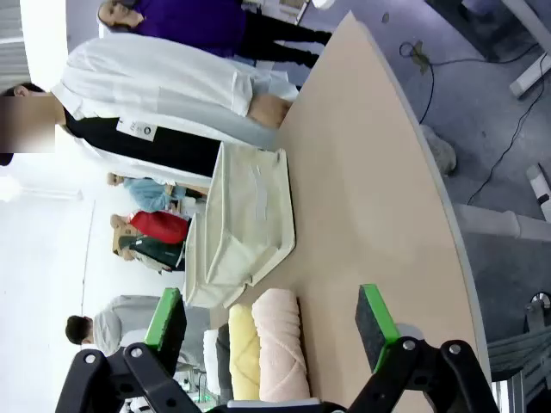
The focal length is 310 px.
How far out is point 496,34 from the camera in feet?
2.797

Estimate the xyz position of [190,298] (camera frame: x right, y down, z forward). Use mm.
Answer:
(-261, 262, 902)

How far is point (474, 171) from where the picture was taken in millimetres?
1037

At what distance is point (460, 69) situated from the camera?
1.090 m

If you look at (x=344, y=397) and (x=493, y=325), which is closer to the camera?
(x=344, y=397)

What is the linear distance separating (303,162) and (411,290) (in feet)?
1.078

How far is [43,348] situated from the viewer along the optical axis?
10.163ft

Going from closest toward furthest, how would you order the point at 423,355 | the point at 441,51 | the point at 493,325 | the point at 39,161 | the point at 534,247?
the point at 423,355 → the point at 534,247 → the point at 493,325 → the point at 441,51 → the point at 39,161

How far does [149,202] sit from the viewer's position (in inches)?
103.89

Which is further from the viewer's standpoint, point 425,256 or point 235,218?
point 235,218

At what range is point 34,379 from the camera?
2814 millimetres

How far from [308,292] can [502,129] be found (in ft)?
3.290

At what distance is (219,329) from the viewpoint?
31.83 inches

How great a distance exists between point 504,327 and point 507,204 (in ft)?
1.437

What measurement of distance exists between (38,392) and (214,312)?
392.8 centimetres

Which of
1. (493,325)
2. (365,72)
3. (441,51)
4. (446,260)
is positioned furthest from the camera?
(441,51)

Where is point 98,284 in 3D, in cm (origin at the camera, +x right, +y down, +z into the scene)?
(-261.5, 105.6, 397.7)

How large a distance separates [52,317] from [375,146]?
15.437 feet

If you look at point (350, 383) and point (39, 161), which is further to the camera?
point (39, 161)

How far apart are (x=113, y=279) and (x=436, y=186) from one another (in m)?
4.765

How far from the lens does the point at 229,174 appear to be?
55.9 centimetres

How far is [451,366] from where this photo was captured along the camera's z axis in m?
0.079

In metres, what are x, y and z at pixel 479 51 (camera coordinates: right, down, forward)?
(0.810, -0.642, 0.924)
